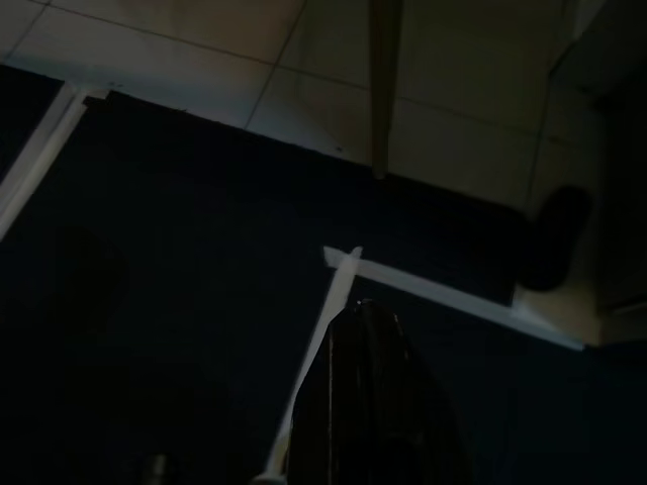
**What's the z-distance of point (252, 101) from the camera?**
0.56 m.

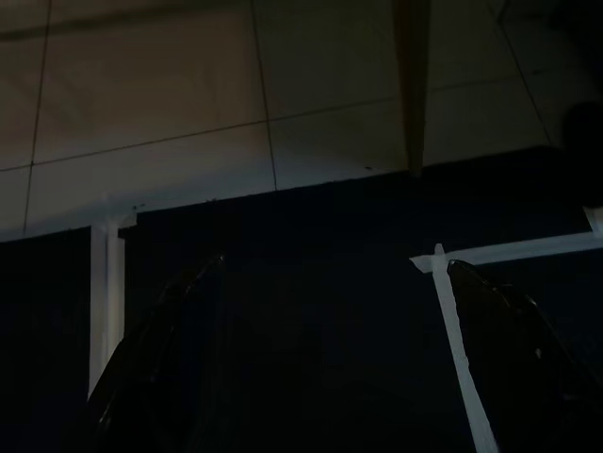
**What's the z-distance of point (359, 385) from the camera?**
0.43 m.

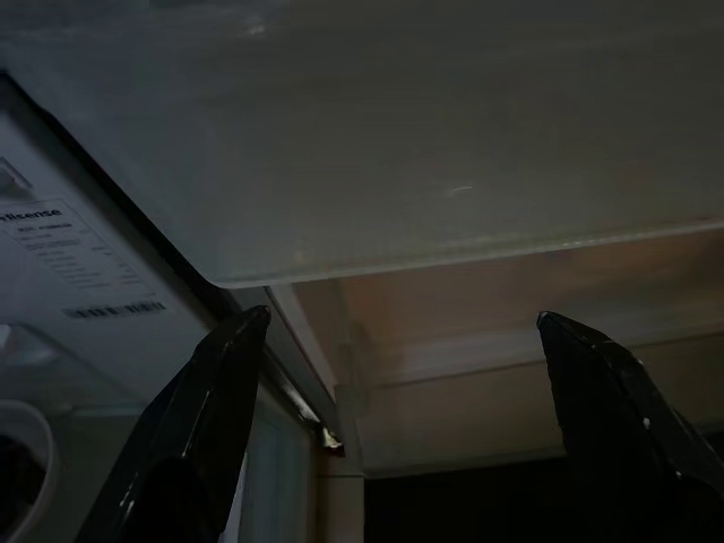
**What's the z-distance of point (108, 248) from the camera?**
0.23 m.

